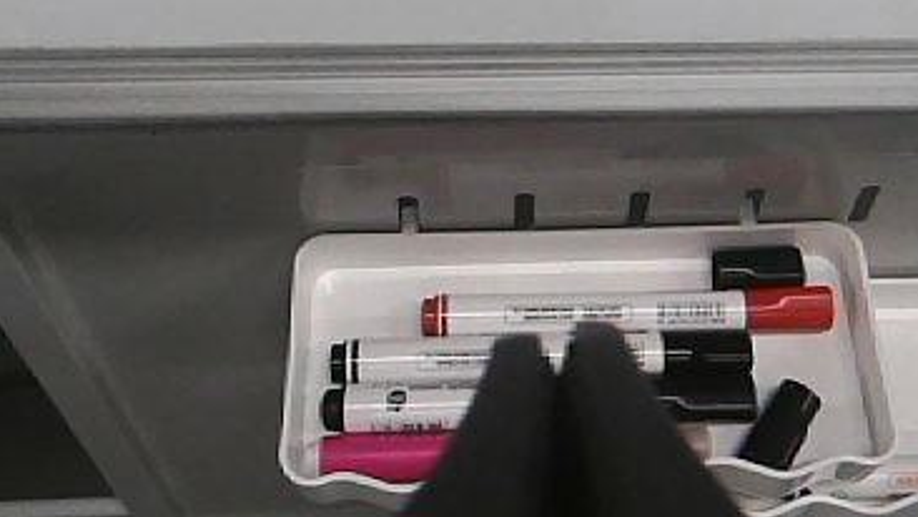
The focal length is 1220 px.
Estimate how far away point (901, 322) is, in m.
0.48
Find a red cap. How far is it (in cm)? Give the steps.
Location: (776, 309)
Edge pixels: (748, 308), (833, 308)
Apparent span = 833 - 748 = 85 px
True span: about 3.0 cm
Distance = focal length * true span / apparent span = 1220 * 3.0 / 85 = 43.1 cm
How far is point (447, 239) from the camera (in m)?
0.42
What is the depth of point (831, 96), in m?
0.31
